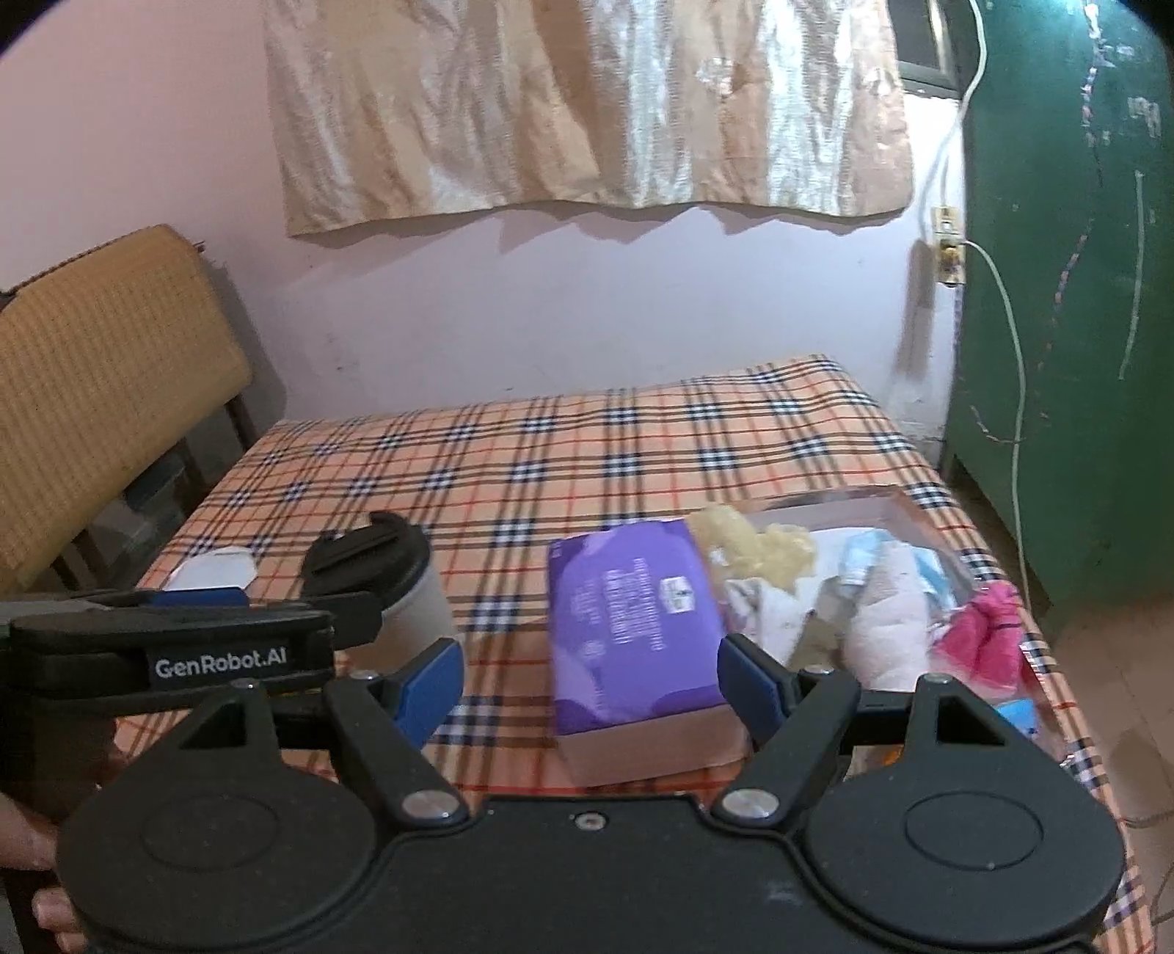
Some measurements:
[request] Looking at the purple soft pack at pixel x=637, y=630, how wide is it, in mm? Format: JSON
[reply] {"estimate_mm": 93}
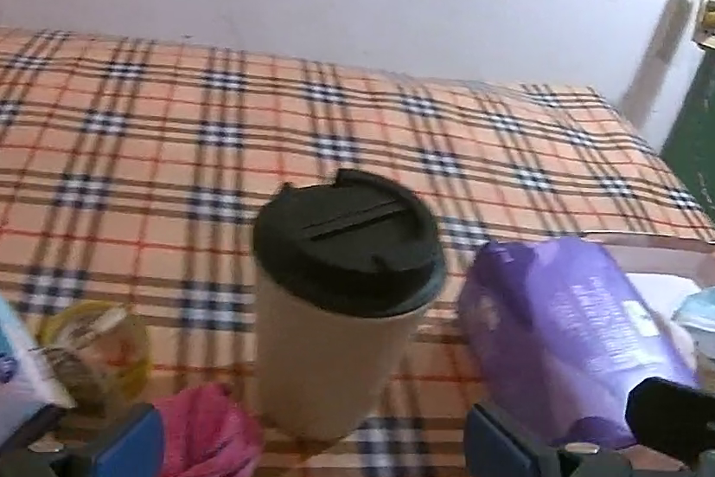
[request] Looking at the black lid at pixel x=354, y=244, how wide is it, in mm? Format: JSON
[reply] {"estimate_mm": 76}
